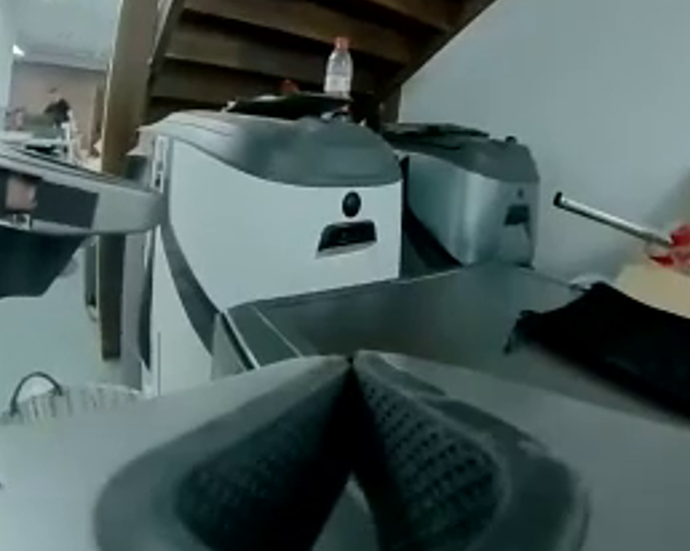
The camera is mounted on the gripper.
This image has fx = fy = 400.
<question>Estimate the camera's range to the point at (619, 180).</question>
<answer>About 125.2cm.</answer>
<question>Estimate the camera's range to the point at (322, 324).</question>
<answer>About 45.3cm.</answer>
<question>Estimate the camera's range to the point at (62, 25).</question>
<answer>About 329.8cm.</answer>
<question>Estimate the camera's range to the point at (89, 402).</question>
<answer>About 92.8cm.</answer>
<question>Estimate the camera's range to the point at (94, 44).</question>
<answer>About 356.2cm.</answer>
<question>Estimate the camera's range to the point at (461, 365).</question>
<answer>About 39.7cm.</answer>
